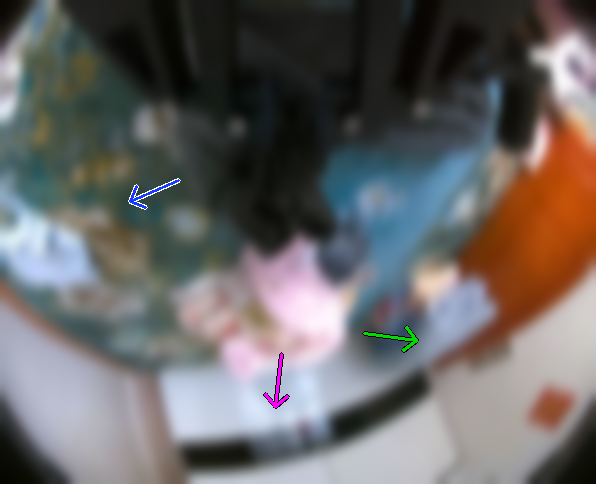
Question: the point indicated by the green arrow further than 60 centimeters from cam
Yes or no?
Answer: Yes

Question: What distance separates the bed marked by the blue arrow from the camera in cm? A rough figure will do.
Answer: 26

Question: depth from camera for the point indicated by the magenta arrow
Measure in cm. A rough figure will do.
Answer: 125

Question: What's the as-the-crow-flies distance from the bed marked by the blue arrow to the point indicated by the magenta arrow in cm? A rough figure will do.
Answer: 162

